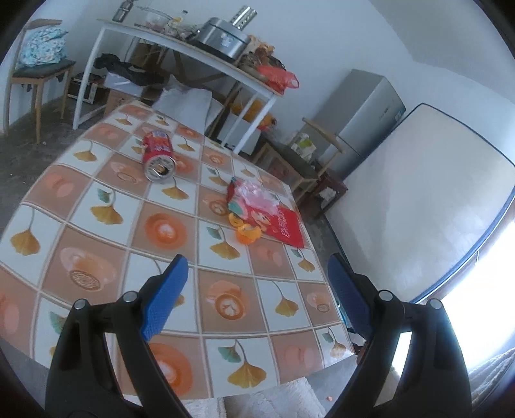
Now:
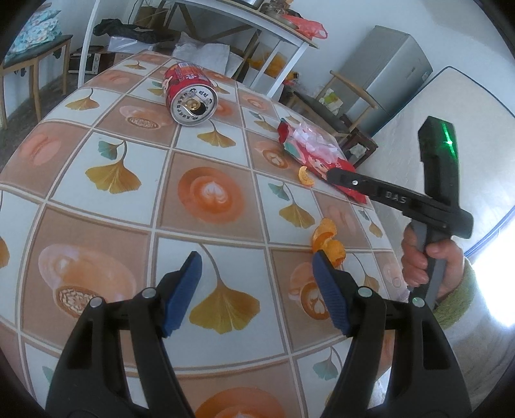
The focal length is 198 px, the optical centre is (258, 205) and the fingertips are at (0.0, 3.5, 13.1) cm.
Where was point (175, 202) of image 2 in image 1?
[142, 234]
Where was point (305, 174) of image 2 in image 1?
[235, 220]
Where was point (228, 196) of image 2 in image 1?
[175, 234]
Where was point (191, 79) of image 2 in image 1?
[158, 151]
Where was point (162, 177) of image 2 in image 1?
[135, 217]
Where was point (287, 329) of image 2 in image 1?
[201, 318]
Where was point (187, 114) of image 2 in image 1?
[156, 174]
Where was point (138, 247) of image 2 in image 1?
[118, 256]
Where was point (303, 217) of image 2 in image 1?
[230, 251]
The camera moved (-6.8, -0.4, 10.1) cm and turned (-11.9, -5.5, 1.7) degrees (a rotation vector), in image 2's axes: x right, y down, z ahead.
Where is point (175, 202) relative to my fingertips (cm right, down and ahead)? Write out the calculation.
Same point in image 1: (142, 234)
Lens distortion: too large to triangulate
Depth by eye ≈ 15.4 cm
Right of the camera ≈ -6.9 cm
Down from the camera ≈ -0.2 cm
From the fingertips = (right, down, depth) - fingertips = (-6.9, -0.2, 15.4) - (0.0, 3.5, 13.1) = (-6.9, -3.7, 2.3) cm
Is that point where the fingertips would close? no
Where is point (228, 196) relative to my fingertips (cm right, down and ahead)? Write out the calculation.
Same point in image 1: (175, 234)
Lens distortion: too large to triangulate
Depth by eye ≈ 19.0 cm
Right of the camera = (x - centre x) * depth / focal length = (228 - 258) * 19.0 / 198 = -2.9 cm
Down from the camera = (y - centre y) * depth / focal length = (196 - 205) * 19.0 / 198 = -0.9 cm
From the fingertips = (right, down, depth) - fingertips = (-2.9, -0.9, 19.0) - (0.0, 3.5, 13.1) = (-2.9, -4.4, 5.9) cm
Is that point where the fingertips would close? no
